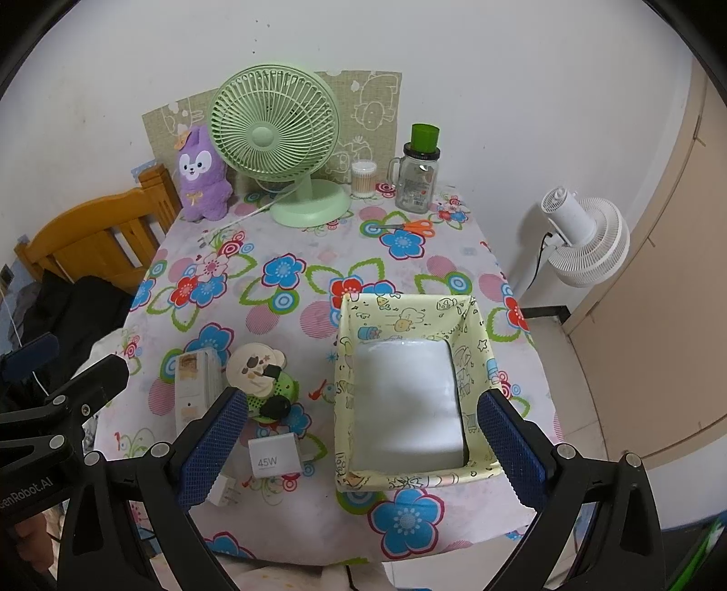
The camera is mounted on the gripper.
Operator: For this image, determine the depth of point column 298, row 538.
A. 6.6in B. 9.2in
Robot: B. 9.2in
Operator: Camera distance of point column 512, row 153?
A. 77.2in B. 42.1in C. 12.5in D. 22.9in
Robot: D. 22.9in
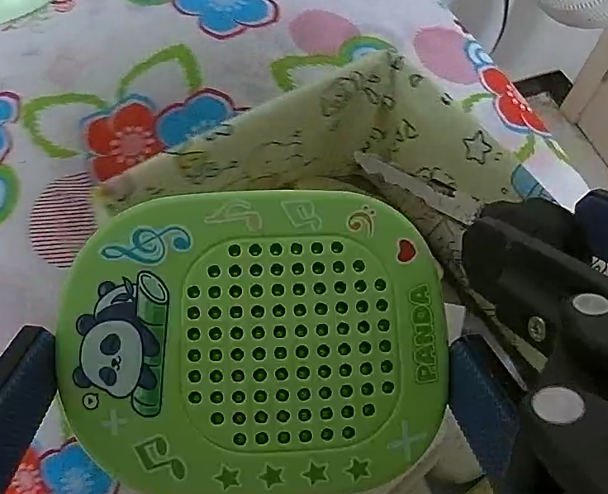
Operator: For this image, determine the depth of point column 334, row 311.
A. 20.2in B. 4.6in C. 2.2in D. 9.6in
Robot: B. 4.6in
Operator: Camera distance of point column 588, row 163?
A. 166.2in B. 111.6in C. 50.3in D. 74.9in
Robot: C. 50.3in
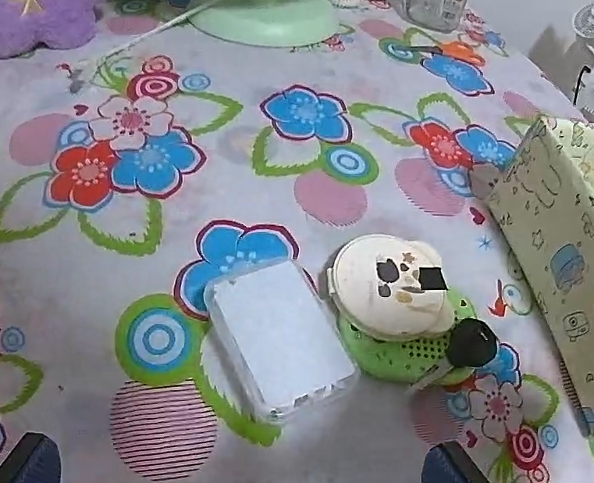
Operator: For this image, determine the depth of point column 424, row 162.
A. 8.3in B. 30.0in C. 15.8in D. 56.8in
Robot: C. 15.8in
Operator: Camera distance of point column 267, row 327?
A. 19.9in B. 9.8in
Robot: B. 9.8in
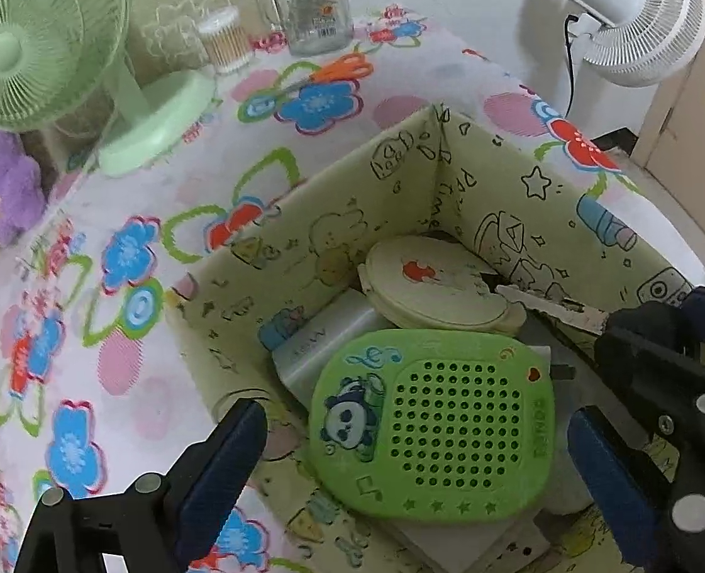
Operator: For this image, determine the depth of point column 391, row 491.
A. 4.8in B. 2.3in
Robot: A. 4.8in
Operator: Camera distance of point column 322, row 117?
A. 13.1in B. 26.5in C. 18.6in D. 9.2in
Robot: A. 13.1in
